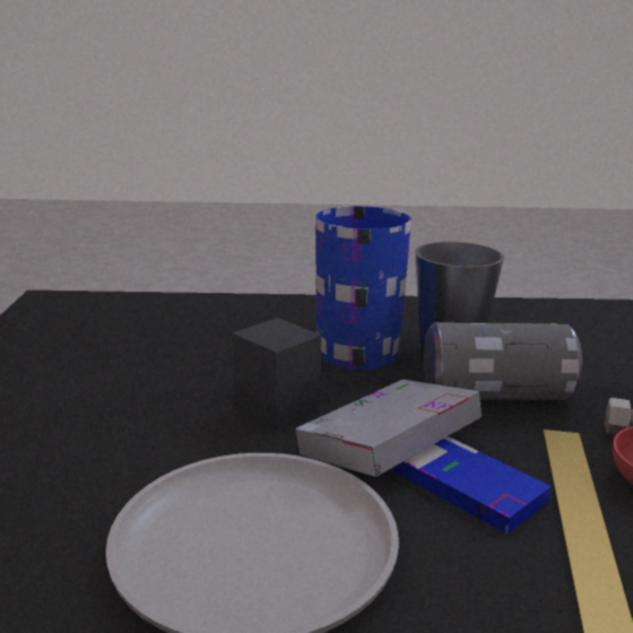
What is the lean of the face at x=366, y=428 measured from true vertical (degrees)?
76°.
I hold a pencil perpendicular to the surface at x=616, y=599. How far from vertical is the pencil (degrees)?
0°.
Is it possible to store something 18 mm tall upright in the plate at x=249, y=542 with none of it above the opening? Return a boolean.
False
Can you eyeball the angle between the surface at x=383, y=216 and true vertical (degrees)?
0°.
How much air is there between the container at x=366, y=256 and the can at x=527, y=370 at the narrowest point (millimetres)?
40 mm.
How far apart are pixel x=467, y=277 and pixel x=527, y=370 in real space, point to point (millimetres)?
103 mm.
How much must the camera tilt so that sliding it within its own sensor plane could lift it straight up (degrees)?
22°.
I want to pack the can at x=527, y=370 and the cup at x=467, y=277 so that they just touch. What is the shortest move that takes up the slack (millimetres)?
21 mm.
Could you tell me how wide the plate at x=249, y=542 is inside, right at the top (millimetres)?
166 mm.
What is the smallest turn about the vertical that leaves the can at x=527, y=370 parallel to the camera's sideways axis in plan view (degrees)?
1°.
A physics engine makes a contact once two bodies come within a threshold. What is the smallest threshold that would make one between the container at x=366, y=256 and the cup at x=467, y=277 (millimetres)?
6 mm.
